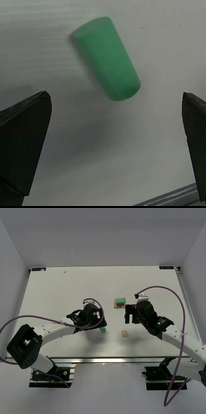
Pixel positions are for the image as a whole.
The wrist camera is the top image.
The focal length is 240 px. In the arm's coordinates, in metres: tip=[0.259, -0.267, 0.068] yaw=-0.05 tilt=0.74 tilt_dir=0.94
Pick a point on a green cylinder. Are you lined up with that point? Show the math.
Green cylinder: at (106, 66)
Where the gripper would land if lowered straight down: (87, 73)
Gap right in the picture ≈ 0.006 m
Gap up in the picture ≈ 0.011 m
Picture right, in the arm's axes = (cos(yaw), sin(yaw)) = (cos(-0.05), sin(-0.05)) = (0.999, -0.050)
Picture up, in the arm's axes = (-sin(yaw), cos(yaw)) = (0.050, 0.999)
Move = gap right × picture right + gap up × picture up = 0.006 × (0.999, -0.050) + 0.011 × (0.050, 0.999) = (0.007, 0.011) m
New position = tip + move = (0.259, -0.267) + (0.007, 0.011) = (0.266, -0.256) m
Length of the move = √(0.007² + 0.011²) = 0.013 m
Lined up (within 0.02 m)? 0.013 < 0.02, so yes
